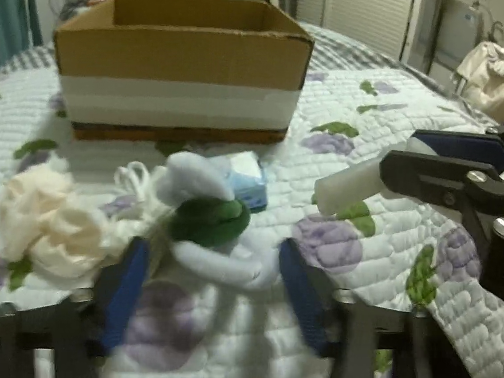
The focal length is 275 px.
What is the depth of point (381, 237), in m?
0.153
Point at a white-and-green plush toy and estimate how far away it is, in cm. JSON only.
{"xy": [209, 226], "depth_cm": 11.3}
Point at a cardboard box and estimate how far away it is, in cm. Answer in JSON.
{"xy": [183, 61], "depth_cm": 19.2}
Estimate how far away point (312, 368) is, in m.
0.104
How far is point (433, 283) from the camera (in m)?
0.132
